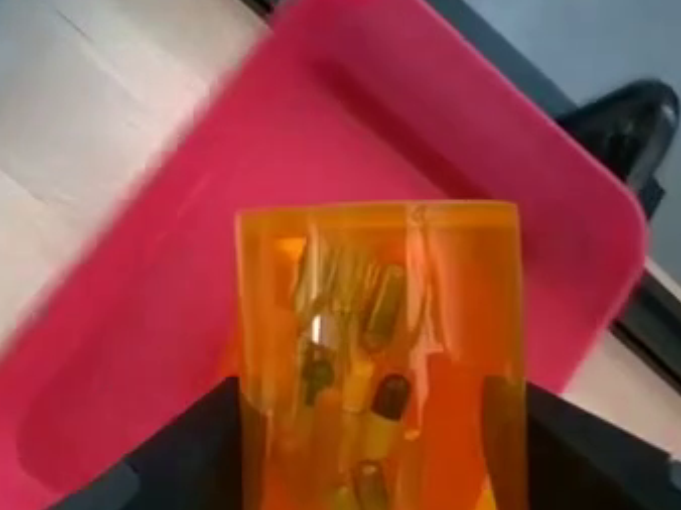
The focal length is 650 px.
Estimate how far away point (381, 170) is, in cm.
24.5
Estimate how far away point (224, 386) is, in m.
0.101
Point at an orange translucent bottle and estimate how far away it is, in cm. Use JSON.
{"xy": [379, 283], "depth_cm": 8.2}
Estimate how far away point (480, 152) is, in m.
0.221
